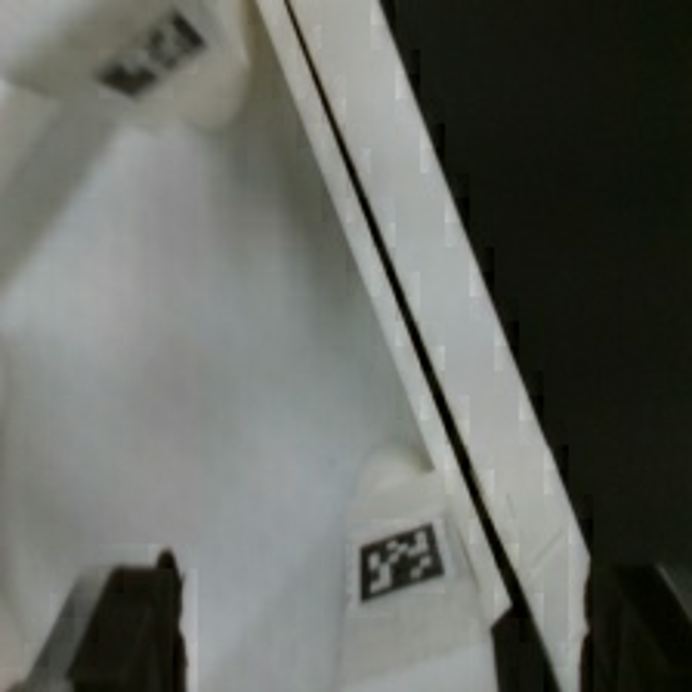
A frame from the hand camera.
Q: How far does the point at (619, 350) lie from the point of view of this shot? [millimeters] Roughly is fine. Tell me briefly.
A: Roughly 162 mm from the viewpoint.
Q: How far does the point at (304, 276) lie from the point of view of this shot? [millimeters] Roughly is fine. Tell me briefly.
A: Roughly 161 mm from the viewpoint.
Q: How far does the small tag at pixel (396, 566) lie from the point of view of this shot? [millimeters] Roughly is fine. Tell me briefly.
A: Roughly 125 mm from the viewpoint.
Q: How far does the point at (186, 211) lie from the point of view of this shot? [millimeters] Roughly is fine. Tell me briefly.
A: Roughly 160 mm from the viewpoint.
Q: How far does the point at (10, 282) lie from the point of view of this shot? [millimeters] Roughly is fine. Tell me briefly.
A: Roughly 165 mm from the viewpoint.
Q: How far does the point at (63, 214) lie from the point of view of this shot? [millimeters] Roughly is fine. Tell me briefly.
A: Roughly 162 mm from the viewpoint.
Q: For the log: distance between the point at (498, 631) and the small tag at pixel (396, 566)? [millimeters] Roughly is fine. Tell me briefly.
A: It comes to 68 mm.
